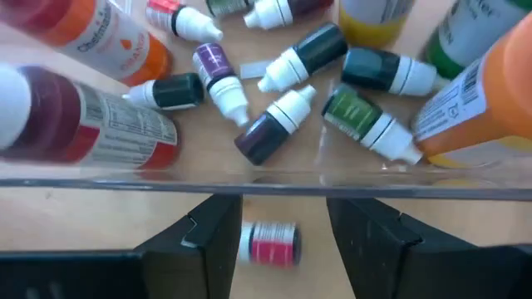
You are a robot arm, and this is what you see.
Query: Say the move that gets the fingers lined up with the small food coloring bottle @ (x=258, y=144).
Result: 1.4 cm left, 1.0 cm up
Query: How should I move — left/right, up/down — so the gripper aims at the red-labelled bottle @ (x=71, y=124)?
Result: 8.2 cm left, 2.9 cm up
Query: The white cap @ (x=15, y=88) is how far from the camera?
Result: 8.7 cm
Query: Using the camera on my hand, how far up or down is the white cap @ (x=15, y=88) from where I point?
Result: 4.4 cm up
Query: Compute the depth of the red-labelled bottle @ (x=71, y=124) in camera coordinates.
Result: 9.9 cm
Query: Relative to my fingertips, how far to the side is the white cap @ (x=15, y=88)?
Result: 9.1 cm left
Query: How much reach is still needed along the approach axis to get level with the small food coloring bottle @ (x=258, y=144)?
Result: 3.3 cm
